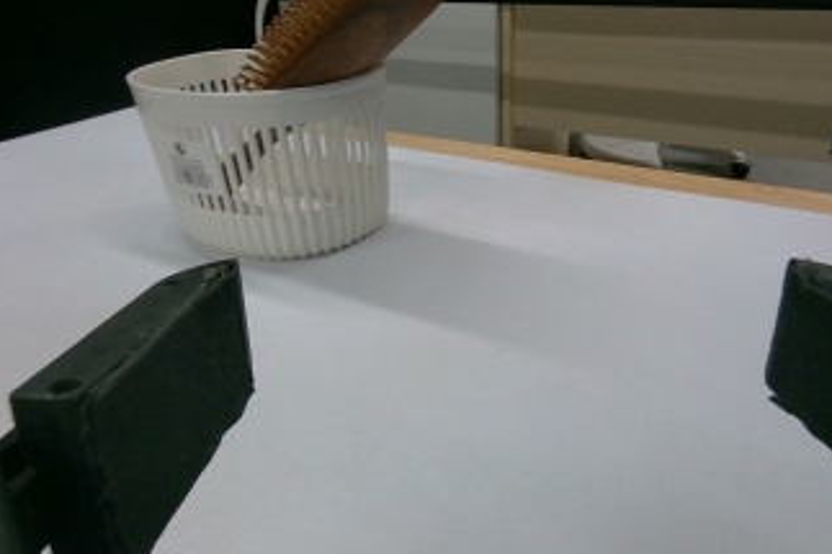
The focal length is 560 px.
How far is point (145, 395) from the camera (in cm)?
6.7
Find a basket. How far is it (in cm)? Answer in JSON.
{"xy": [271, 155], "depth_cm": 29.8}
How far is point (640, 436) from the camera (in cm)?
20.7
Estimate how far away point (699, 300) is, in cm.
28.3
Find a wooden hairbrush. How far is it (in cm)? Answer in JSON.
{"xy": [361, 6], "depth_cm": 24.9}
